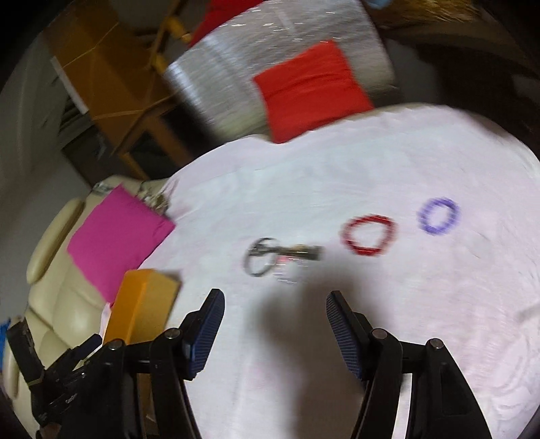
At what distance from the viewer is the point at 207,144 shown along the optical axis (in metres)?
1.047

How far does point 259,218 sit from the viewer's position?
1.258 ft

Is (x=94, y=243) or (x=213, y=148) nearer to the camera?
(x=94, y=243)

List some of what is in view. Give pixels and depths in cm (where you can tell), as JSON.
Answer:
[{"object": "clasp", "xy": [267, 255], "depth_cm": 30.7}, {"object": "red bead bracelet", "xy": [368, 235]}]

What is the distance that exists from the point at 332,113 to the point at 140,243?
0.794 meters

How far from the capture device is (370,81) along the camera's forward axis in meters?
0.643

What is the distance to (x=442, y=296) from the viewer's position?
5.72 inches

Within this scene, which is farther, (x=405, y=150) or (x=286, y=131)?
(x=286, y=131)

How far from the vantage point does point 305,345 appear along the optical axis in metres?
0.192

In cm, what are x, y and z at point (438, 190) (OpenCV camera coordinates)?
(22.8, -6.6, 21.5)

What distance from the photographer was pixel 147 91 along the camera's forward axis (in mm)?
730

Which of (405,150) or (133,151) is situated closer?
(405,150)

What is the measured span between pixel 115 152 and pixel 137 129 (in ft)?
0.928

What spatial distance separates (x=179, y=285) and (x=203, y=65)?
996 mm

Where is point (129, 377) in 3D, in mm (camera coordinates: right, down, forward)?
(-56, 54, 52)

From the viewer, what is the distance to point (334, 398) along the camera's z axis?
0.462ft

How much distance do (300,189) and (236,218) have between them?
0.476 feet

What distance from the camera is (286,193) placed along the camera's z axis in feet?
1.289
